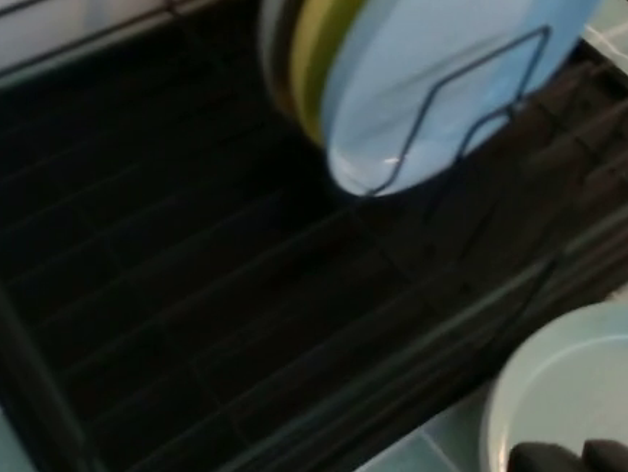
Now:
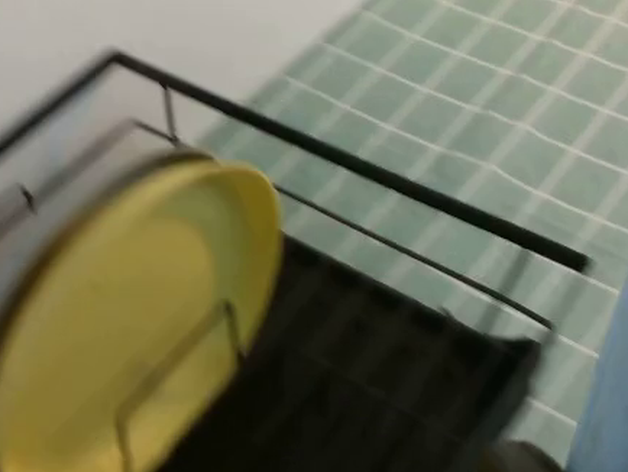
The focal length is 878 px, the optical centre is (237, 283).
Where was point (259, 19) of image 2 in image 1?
out of view
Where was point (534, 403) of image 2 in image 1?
out of view
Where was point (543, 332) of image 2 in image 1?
out of view
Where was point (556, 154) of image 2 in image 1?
out of view
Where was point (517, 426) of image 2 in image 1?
out of view
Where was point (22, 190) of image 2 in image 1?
out of view
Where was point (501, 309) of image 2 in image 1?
out of view
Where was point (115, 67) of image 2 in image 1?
out of view
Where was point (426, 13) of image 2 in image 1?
out of view
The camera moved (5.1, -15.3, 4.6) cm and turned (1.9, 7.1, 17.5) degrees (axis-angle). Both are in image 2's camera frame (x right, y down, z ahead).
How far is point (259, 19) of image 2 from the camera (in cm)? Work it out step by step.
Match in image 1: out of view, so can't triangulate
Depth ≈ 62.8 cm
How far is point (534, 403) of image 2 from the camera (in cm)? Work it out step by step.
Match in image 1: out of view, so can't triangulate
Depth ≈ 50.1 cm
